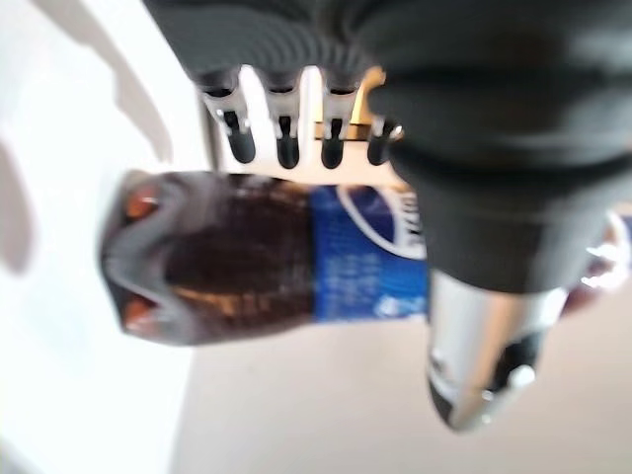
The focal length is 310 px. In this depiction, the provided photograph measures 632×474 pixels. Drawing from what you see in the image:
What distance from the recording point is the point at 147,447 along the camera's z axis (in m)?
0.18

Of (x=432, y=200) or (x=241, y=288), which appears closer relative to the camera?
(x=432, y=200)

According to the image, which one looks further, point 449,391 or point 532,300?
point 449,391

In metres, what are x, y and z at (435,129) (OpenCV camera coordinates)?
(0.020, -0.023, 0.056)

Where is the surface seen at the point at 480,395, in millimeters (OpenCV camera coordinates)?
(43, 39, 85)

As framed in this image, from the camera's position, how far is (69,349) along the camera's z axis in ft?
0.35

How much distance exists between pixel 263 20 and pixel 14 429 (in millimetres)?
125

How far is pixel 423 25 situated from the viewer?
1.94 inches

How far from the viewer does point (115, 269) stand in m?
0.12

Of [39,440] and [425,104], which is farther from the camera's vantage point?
[39,440]

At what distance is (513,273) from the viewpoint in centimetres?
6.1

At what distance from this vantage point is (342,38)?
65mm

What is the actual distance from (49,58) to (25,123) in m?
0.02

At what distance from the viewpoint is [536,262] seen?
5.8cm

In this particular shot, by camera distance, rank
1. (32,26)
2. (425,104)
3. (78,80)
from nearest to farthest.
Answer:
(425,104)
(32,26)
(78,80)

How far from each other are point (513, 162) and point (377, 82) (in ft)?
0.27

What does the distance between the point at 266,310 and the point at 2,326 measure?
7.6 centimetres

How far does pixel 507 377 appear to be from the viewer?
0.260 ft

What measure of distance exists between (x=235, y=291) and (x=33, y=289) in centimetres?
5.9

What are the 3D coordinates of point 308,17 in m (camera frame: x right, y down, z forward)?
(-0.003, -0.048, 0.063)

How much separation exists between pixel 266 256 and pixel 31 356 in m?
0.08

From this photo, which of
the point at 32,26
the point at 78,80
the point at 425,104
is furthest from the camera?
the point at 78,80

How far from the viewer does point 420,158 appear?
0.201 feet
